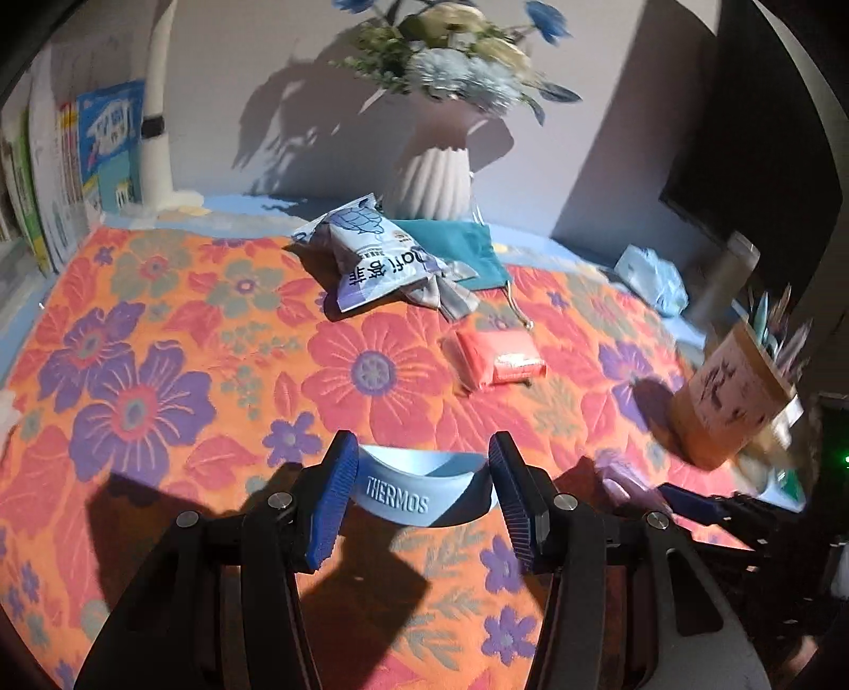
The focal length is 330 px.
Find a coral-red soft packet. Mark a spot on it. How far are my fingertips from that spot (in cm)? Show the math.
Where the fingertips would meet: pixel (420, 439), depth ≈ 13.1 cm
Coral-red soft packet: pixel (493, 355), depth ≈ 21.8 cm
Ahead = object depth - fingertip depth = 21.8 - 13.1 = 8.7 cm
Right of the fingertips ≈ 5.0 cm
Down from the fingertips ≈ -3.4 cm
Total distance = √(ahead² + right² + down²) = √(8.7² + 5.0² + (-3.4)²) = 10.6 cm
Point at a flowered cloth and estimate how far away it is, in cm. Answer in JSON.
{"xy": [181, 370], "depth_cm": 17.1}
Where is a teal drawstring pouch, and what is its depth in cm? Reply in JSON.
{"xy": [452, 240], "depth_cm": 31.6}
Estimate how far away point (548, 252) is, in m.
0.446
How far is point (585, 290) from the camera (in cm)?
36.4
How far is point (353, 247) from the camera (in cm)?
23.0
